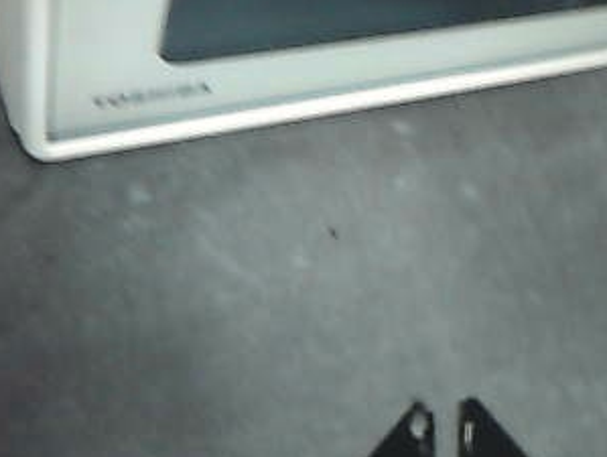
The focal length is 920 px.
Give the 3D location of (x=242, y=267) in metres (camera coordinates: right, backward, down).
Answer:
(-0.024, -0.378, 0.015)

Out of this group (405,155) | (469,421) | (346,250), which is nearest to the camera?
(469,421)

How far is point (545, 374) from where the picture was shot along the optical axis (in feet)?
1.265

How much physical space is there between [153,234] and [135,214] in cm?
1.1

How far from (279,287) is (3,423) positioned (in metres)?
0.109

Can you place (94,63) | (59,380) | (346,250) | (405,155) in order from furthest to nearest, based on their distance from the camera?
(405,155), (346,250), (59,380), (94,63)

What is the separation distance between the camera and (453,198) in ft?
1.373

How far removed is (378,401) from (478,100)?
0.168 m

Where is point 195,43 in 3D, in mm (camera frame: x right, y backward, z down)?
(-36, -325, -64)

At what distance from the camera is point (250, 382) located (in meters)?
0.355

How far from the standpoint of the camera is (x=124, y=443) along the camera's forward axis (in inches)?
13.18

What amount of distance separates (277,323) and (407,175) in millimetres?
97

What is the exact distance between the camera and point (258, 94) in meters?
0.369

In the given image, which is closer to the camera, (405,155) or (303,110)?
(303,110)

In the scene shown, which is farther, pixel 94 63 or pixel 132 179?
pixel 132 179

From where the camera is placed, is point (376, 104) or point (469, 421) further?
point (376, 104)

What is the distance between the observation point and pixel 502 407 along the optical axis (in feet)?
1.226

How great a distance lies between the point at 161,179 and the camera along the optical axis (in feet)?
1.272

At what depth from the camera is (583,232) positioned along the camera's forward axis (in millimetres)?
427

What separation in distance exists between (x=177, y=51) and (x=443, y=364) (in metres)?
0.162

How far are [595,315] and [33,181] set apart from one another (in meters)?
0.243

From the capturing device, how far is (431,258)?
15.75 inches

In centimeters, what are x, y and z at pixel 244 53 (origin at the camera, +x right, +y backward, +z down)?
(-2.1, -34.0, -6.3)
